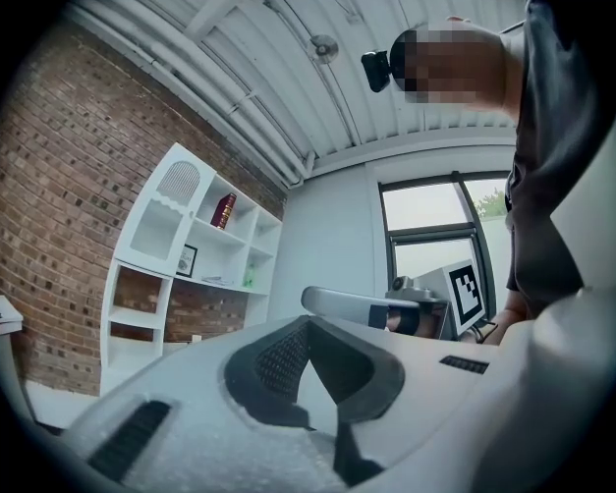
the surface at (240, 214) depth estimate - 117 centimetres
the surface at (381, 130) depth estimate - 122 centimetres
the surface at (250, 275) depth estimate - 121 centimetres
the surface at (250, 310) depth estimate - 118 centimetres
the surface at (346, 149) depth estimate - 152 centimetres
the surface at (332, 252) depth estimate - 134 centimetres
